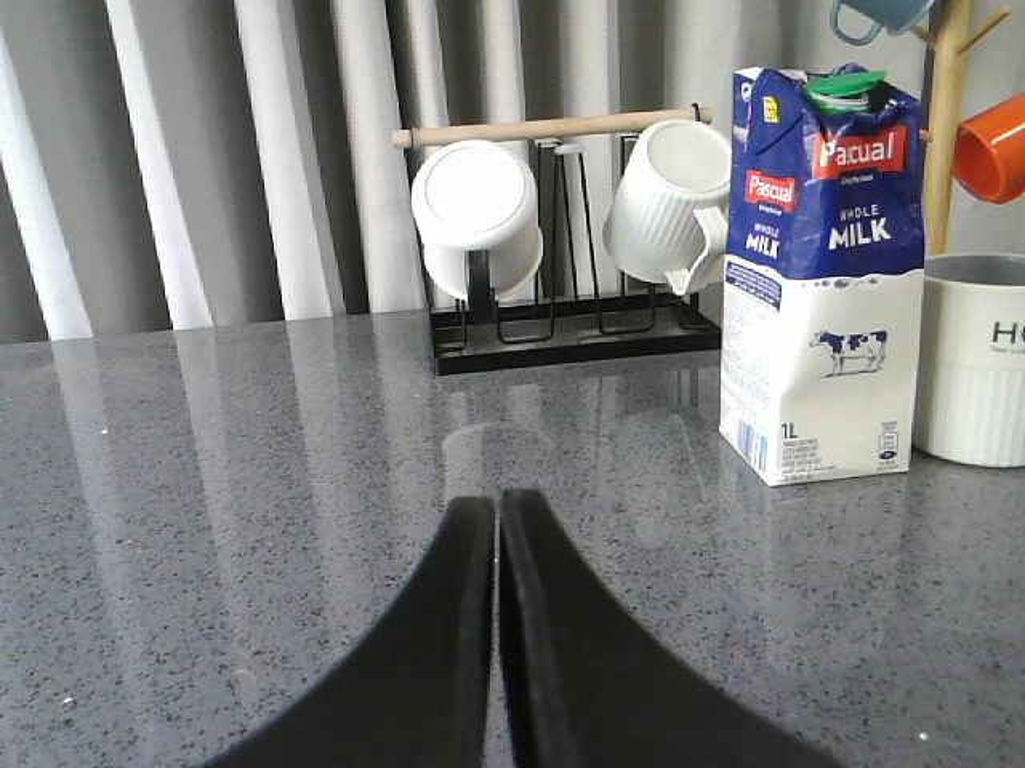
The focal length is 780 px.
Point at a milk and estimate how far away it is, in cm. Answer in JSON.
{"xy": [820, 272], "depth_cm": 35.1}
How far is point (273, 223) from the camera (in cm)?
73.3
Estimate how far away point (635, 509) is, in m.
0.38
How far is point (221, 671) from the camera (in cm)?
29.5
